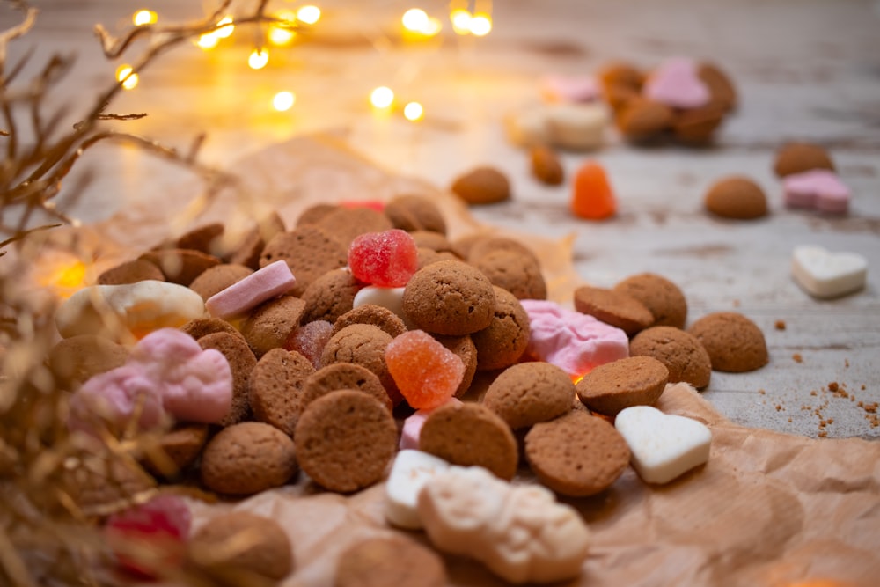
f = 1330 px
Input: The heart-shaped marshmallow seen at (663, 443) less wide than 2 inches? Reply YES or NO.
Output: YES
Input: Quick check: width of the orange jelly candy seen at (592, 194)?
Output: For the orange jelly candy seen at (592, 194), the width is 0.5 inches.
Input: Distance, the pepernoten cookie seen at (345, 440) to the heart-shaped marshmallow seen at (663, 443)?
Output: A string stretched from the pepernoten cookie seen at (345, 440) to the heart-shaped marshmallow seen at (663, 443) would measure 2.6 inches.
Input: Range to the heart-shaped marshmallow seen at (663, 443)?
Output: The camera is separated from the heart-shaped marshmallow seen at (663, 443) by 11.0 inches.
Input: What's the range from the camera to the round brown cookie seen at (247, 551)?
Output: The depth of the round brown cookie seen at (247, 551) is 9.7 inches.
